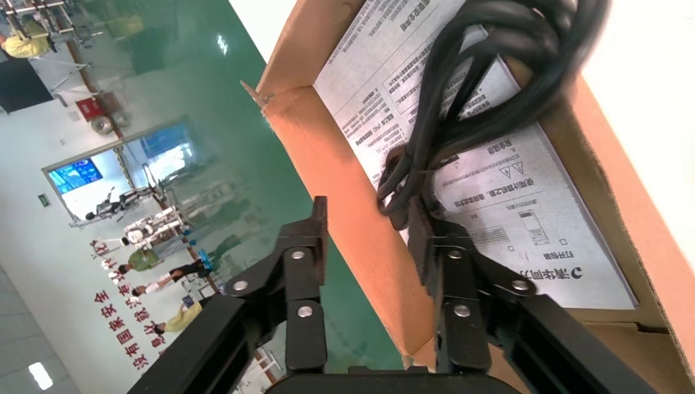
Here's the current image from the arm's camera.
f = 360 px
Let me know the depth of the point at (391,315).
roughly 28.8 cm
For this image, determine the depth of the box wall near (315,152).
roughly 28.5 cm
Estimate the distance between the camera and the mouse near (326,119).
There isn't a mouse in this view.
